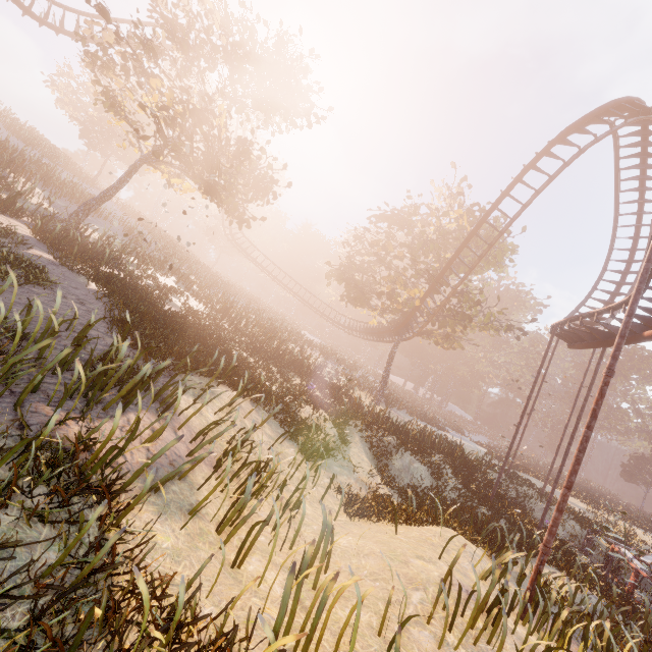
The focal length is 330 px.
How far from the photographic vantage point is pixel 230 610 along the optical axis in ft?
9.30

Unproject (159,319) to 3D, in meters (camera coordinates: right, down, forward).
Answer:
(-6.00, -0.24, 11.75)

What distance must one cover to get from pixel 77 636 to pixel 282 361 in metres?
18.0

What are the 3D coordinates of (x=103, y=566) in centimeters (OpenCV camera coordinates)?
(-224, 242, 328)

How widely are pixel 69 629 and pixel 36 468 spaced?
1.62 metres

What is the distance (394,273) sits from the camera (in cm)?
2873

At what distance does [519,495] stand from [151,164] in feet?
97.2

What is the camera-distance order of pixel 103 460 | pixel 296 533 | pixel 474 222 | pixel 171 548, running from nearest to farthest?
1. pixel 103 460
2. pixel 171 548
3. pixel 296 533
4. pixel 474 222

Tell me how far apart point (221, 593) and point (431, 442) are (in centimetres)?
1605

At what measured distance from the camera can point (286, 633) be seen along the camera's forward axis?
11.4ft

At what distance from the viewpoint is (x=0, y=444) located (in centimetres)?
350

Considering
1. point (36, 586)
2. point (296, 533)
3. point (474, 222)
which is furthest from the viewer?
point (474, 222)

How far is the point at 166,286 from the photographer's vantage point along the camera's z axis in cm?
2044

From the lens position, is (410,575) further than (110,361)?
No

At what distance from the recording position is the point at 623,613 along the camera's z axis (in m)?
8.63

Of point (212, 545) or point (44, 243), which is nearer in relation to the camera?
point (212, 545)

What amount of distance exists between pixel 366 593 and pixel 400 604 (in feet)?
4.53

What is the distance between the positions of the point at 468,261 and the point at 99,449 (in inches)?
1149

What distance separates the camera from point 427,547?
767 cm

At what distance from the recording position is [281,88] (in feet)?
58.7

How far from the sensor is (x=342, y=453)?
1198 cm

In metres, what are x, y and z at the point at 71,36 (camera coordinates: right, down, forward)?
(-17.53, -19.99, 22.48)

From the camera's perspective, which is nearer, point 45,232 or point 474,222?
point 45,232
